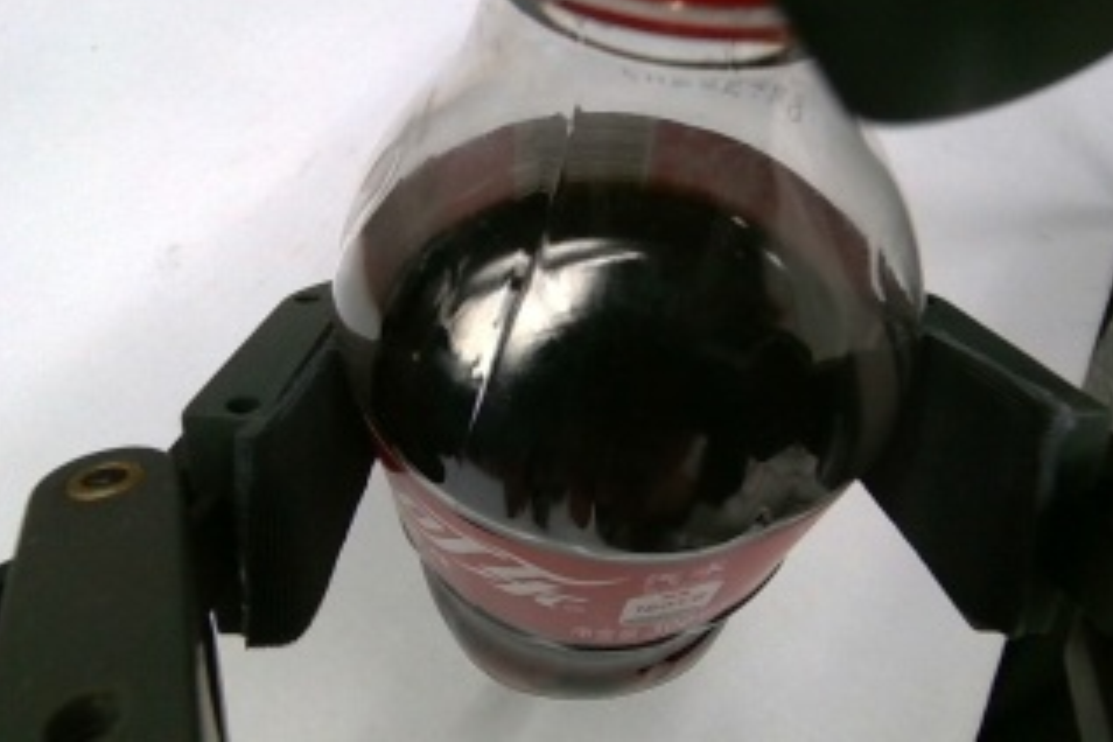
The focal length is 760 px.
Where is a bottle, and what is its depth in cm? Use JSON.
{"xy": [628, 292], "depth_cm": 7.0}
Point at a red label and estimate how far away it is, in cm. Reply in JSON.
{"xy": [586, 600], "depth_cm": 8.7}
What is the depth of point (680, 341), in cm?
7.0
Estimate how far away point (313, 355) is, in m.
0.085
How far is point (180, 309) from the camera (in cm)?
24.5
